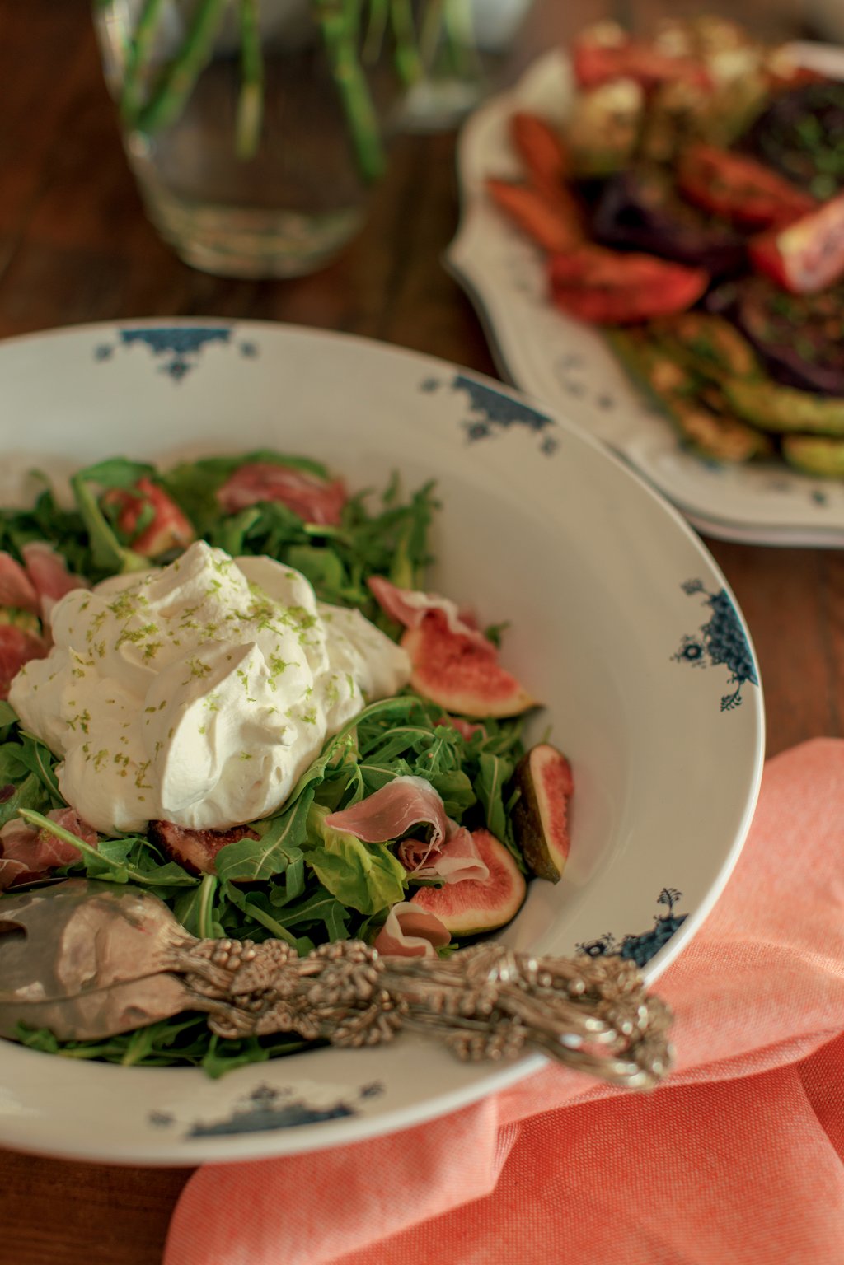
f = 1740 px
The estimated depth of the tomato wedge at column 621, row 286 from the camera is 72.5cm.
The fig slice at column 543, row 809 sits 50.0cm from the camera.
The point at column 269, row 650 sits 49.5cm from the camera.
In the depth comparison of the cured ham slice at column 409, row 814 and the point at column 575, row 556, the closer one is the cured ham slice at column 409, row 814.
The estimated depth of the burrata cheese at column 199, row 688 from the camera is 47.4cm.
The Euclidean distance from the fig slice at column 543, row 809 to the tomato wedge at column 621, row 286 measures 30.2cm.
